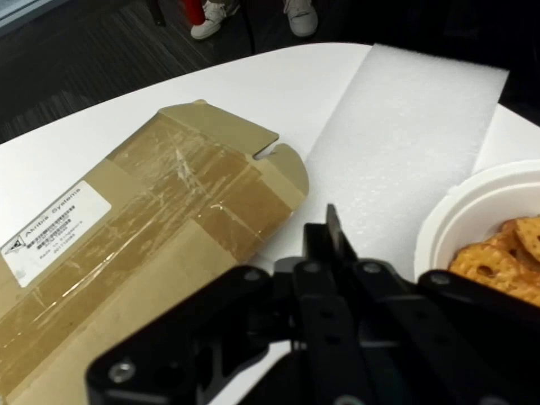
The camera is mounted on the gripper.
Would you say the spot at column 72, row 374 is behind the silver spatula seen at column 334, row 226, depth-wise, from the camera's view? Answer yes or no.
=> Yes.
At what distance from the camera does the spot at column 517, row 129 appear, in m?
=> 0.336m.
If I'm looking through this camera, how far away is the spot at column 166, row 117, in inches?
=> 12.7in.
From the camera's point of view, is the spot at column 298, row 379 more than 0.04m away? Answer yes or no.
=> Yes.
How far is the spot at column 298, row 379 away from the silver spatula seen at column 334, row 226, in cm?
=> 8.3cm.
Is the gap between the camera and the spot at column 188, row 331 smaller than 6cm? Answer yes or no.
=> No.
